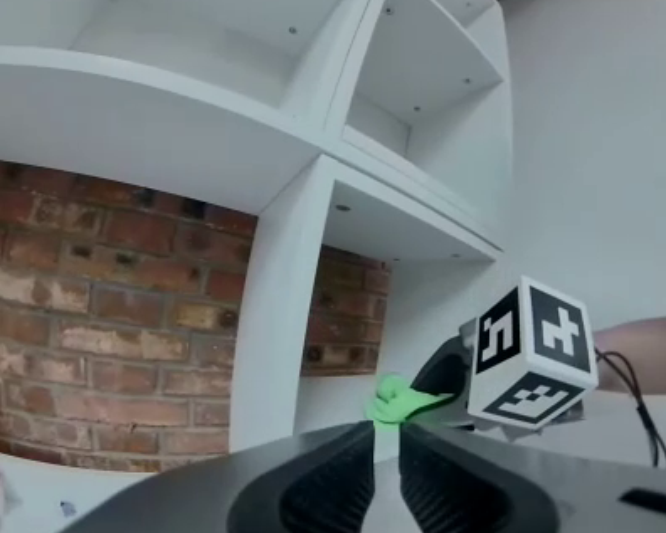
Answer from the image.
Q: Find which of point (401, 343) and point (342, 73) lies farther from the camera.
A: point (401, 343)
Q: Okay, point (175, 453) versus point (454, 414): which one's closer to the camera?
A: point (454, 414)
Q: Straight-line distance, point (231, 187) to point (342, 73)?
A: approximately 177 millimetres
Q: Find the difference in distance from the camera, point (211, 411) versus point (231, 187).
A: approximately 107 millimetres
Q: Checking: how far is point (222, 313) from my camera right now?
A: approximately 434 millimetres
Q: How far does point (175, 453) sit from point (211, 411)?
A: approximately 109 millimetres
